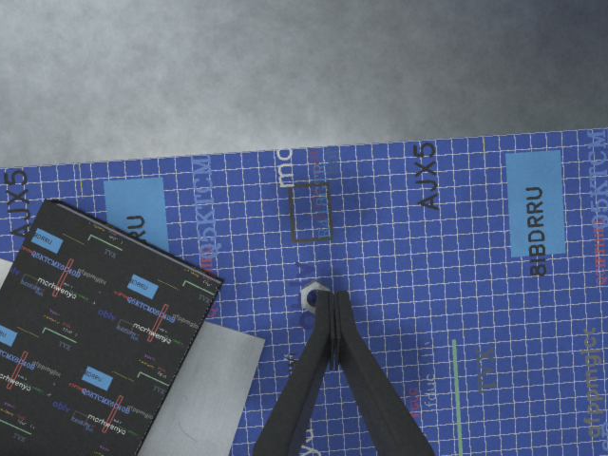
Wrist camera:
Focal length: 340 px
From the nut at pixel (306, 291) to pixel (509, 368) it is 6.1 in.
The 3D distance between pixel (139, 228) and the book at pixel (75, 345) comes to 3.2 in.
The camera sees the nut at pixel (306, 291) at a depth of 8.9 in.
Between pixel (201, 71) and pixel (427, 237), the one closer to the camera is pixel (427, 237).
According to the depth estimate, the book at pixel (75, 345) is 8.8 in from the camera.
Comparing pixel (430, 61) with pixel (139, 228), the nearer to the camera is pixel (139, 228).
